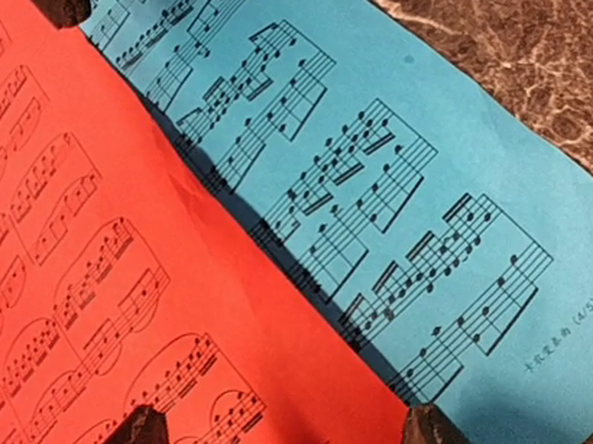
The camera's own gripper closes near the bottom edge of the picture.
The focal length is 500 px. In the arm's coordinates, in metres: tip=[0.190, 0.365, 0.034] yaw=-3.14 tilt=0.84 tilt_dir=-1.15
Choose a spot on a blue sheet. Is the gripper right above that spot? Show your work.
Blue sheet: pixel (384, 162)
Where the gripper would land: (323, 412)
Gap right in the image ≈ 0.016 m
Gap up in the image ≈ 0.063 m
Image right, in the arm's axes = (cos(yaw), sin(yaw)) = (cos(-3.14), sin(-3.14)) = (-1.000, -0.002)
Image up, in the arm's axes = (-sin(yaw), cos(yaw)) = (0.002, -1.000)
Move = gap right · image right + gap up · image up = 0.016 · (-1.000, -0.002) + 0.063 · (0.002, -1.000) = (-0.016, -0.063) m
Goal = tip + move = (0.190, 0.365) + (-0.016, -0.063) = (0.174, 0.302) m
Distance to move = √((-0.016)² + (-0.063)²) = 0.065 m
Lined up (within 0.02 m)? 0.065 ≥ 0.02, so no
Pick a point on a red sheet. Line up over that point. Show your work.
Red sheet: pixel (52, 265)
Where the gripper would land: (323, 412)
Gap right in the image ≈ -0.100 m
Gap up in the image ≈ 0.040 m
Image right, in the arm's axes = (cos(yaw), sin(yaw)) = (cos(-3.14), sin(-3.14)) = (-1.000, -0.002)
Image up, in the arm's axes = (-sin(yaw), cos(yaw)) = (0.002, -1.000)
Move = gap right · image right + gap up · image up = -0.100 · (-1.000, -0.002) + 0.040 · (0.002, -1.000) = (0.100, -0.040) m
Goal = tip + move = (0.190, 0.365) + (0.100, -0.040) = (0.290, 0.325) m
Distance to move = √(0.100² + (-0.040)²) = 0.108 m
Lined up already (within 0.02 m)? 0.108 ≥ 0.02, so no
